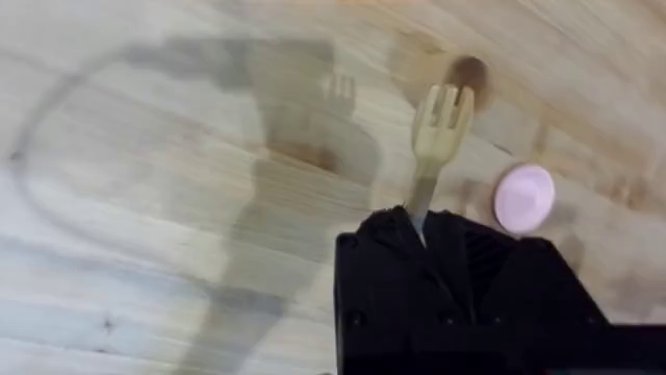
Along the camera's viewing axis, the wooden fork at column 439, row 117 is 19 cm out.
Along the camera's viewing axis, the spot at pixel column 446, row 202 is 42 cm out.
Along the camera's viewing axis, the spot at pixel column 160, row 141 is 32 cm out.
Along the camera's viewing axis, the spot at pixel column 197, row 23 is 31 cm out.
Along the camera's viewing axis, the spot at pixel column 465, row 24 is 37 cm out.
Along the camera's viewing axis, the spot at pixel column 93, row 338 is 35 cm out.
